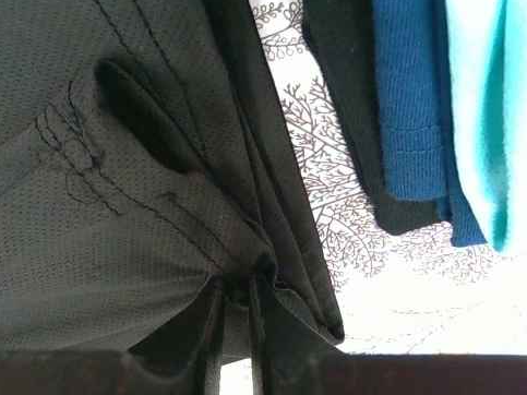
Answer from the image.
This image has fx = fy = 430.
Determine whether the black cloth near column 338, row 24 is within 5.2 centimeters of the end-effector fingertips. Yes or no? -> no
